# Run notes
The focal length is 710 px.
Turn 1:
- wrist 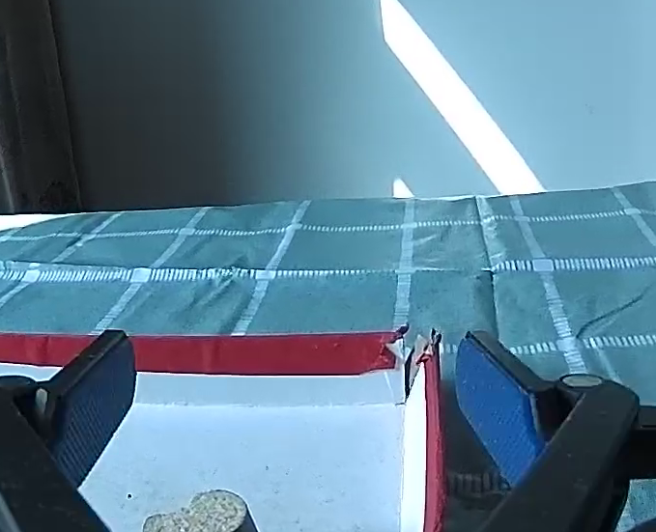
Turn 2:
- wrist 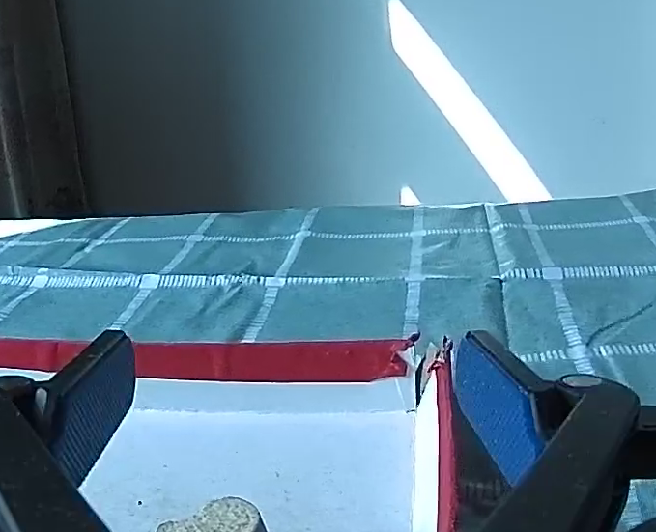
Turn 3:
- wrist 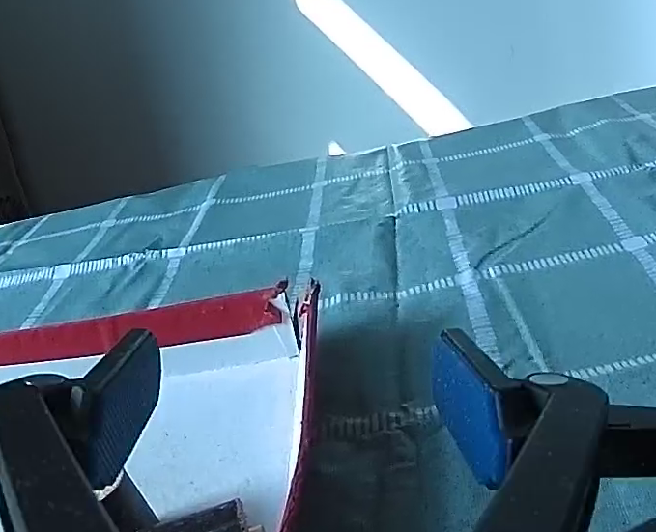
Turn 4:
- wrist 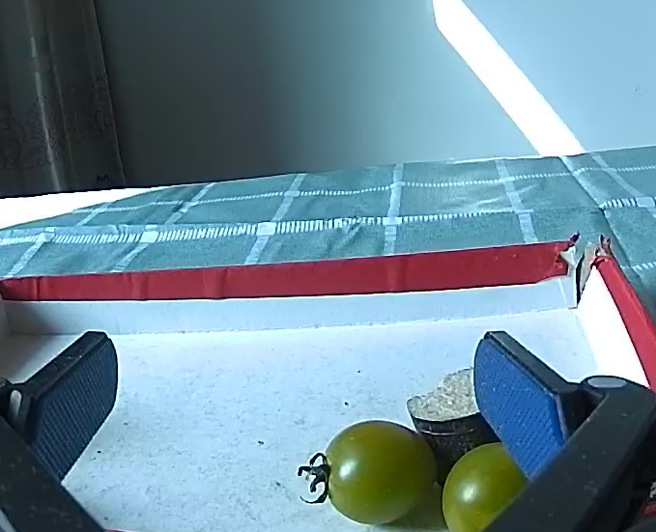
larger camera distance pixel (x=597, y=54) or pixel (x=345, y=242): pixel (x=597, y=54)
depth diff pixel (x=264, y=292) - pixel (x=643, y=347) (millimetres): 106
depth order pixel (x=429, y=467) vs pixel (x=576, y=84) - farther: pixel (x=576, y=84)
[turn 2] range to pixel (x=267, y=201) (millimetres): 1250
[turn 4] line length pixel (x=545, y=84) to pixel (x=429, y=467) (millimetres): 950
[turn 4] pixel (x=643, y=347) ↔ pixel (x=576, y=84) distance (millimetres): 877
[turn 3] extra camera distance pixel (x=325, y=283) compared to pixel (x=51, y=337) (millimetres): 59
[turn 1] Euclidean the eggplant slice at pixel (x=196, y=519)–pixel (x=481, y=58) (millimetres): 927
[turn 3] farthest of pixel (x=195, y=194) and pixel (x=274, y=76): pixel (x=274, y=76)
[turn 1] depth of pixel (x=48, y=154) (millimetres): 1330
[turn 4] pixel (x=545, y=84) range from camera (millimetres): 1054
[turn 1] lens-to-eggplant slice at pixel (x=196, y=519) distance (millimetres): 215
